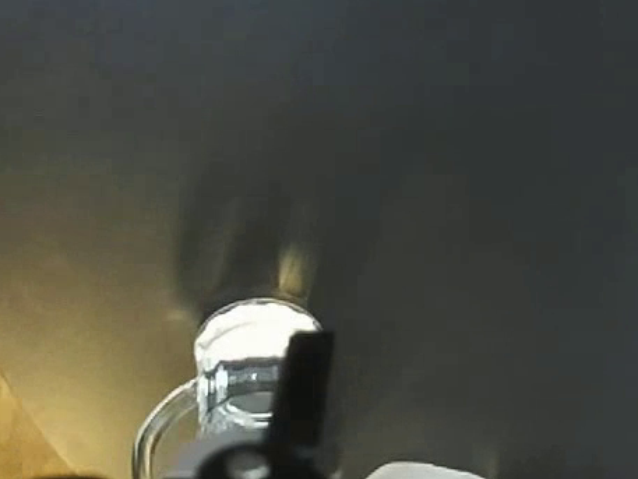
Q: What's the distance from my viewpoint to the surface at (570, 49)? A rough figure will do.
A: ~61 centimeters
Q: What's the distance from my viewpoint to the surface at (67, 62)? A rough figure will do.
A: ~58 centimeters
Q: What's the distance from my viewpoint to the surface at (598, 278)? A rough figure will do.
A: ~72 centimeters
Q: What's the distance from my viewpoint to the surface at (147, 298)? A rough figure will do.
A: ~69 centimeters
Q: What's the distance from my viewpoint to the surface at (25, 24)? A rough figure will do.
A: ~57 centimeters
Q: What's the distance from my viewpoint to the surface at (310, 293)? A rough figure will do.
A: ~71 centimeters
